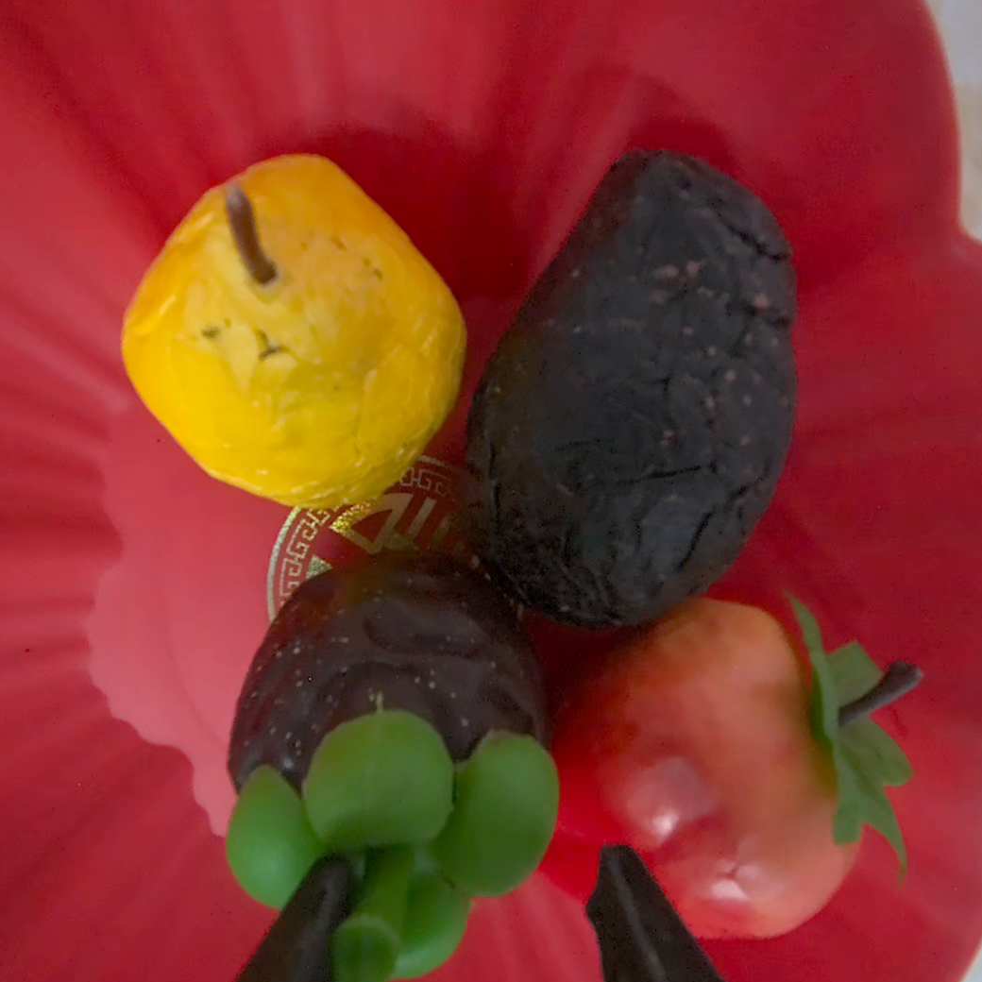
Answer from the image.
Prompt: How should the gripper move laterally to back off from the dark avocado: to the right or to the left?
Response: Left

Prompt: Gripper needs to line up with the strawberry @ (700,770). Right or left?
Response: Right

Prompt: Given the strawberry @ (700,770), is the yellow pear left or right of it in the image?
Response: Left

